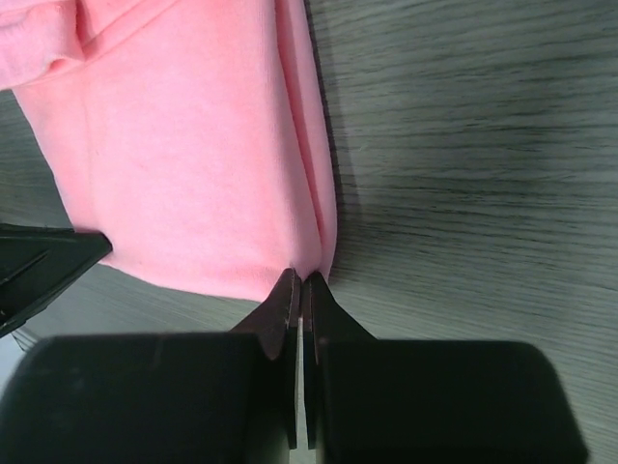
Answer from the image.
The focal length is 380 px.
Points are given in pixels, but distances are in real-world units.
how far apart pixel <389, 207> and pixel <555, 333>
64 millimetres

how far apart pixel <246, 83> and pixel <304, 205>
45 millimetres

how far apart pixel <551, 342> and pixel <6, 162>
383 millimetres

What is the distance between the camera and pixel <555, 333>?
114 millimetres

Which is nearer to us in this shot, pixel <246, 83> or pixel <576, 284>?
Pixel <576, 284>

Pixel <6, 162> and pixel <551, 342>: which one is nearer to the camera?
Pixel <551, 342>

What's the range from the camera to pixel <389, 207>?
126 millimetres

